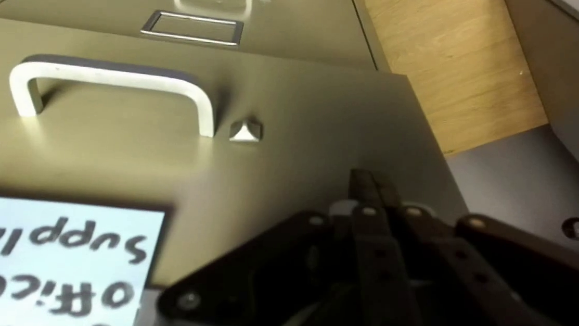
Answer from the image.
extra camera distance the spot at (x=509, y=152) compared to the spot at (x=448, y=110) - 124 mm
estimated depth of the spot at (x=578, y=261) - 102 mm
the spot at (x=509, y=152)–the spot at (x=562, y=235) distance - 305 mm
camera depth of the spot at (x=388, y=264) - 93 mm
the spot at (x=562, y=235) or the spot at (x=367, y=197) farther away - The spot at (x=562, y=235)
